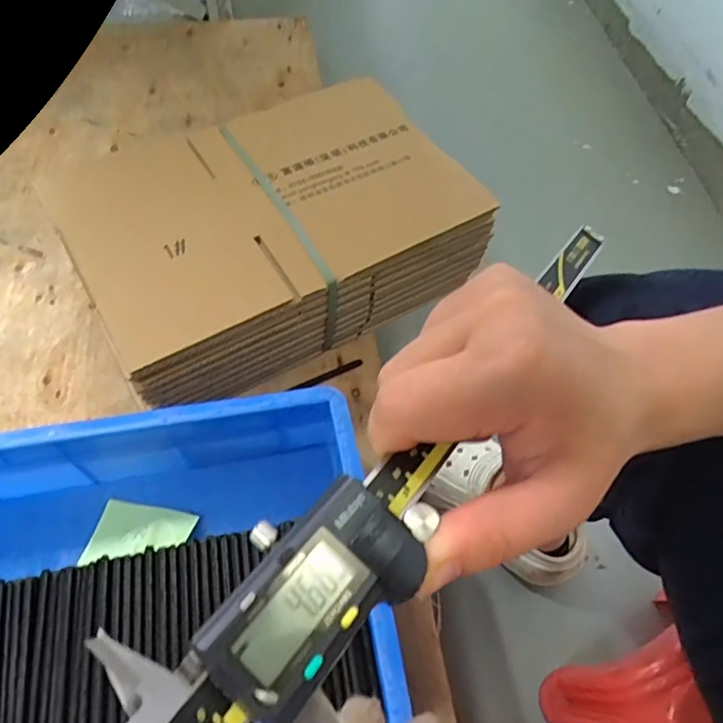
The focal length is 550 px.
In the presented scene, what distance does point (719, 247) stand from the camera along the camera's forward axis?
107.0 centimetres

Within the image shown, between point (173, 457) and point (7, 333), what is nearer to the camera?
point (173, 457)

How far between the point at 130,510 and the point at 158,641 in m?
0.161

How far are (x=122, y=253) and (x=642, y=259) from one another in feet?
3.593

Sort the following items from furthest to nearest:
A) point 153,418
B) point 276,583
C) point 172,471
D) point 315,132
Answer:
1. point 315,132
2. point 172,471
3. point 153,418
4. point 276,583

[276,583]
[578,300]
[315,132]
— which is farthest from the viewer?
[315,132]

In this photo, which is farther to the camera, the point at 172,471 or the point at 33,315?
the point at 33,315

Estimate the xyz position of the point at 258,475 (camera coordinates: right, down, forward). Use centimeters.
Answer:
(-10.5, 11.6, 55.7)

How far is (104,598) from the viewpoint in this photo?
0.433 metres

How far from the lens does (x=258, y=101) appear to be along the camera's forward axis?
0.928 metres

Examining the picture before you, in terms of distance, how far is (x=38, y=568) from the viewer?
513 millimetres

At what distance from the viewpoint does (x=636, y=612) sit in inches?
24.94

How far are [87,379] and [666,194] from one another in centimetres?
107.1

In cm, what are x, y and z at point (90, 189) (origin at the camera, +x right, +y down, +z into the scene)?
(-28.7, -18.3, 58.4)

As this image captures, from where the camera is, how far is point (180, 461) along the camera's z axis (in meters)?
0.527

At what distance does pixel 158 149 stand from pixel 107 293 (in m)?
0.208

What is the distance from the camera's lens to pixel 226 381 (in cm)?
57.8

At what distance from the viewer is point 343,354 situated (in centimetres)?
65.8

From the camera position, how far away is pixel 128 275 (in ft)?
1.753

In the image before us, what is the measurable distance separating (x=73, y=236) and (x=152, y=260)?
8.7 cm

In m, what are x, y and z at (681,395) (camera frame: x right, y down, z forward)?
(0.111, 0.012, 0.191)

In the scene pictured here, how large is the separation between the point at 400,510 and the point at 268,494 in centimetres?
42.6

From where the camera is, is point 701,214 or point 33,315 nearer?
point 33,315
